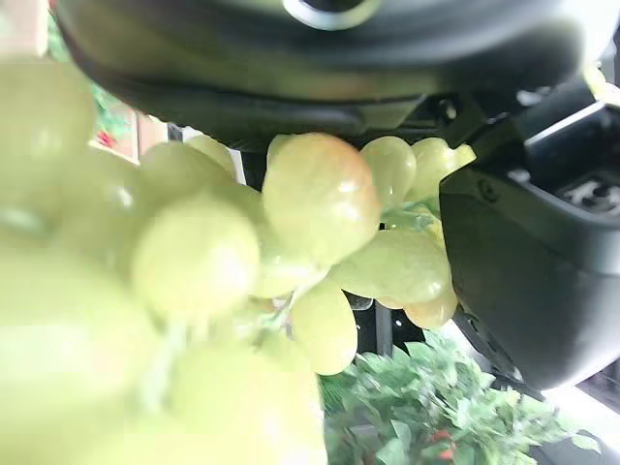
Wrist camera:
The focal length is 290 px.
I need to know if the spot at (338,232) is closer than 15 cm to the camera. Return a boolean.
True
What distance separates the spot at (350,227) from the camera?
6.6 cm.
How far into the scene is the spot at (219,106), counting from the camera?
5.5 cm.
